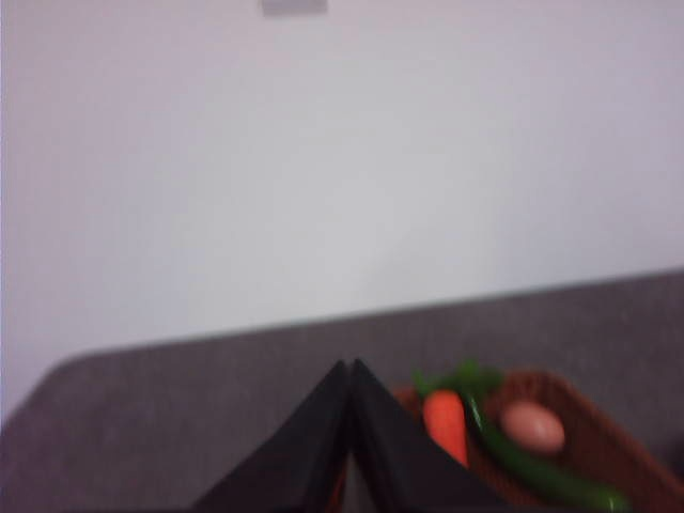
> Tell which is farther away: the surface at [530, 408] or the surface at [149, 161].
The surface at [149, 161]
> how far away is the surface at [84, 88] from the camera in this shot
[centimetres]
66.5 cm
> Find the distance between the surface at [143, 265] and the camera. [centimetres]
73.6 cm
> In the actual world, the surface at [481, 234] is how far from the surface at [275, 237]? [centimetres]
34.1 cm
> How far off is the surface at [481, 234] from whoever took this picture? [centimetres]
81.0 cm
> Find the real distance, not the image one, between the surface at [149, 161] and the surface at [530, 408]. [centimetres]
58.8 cm
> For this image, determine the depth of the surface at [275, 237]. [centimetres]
75.6 cm
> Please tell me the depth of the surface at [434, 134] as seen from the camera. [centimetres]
75.1 cm
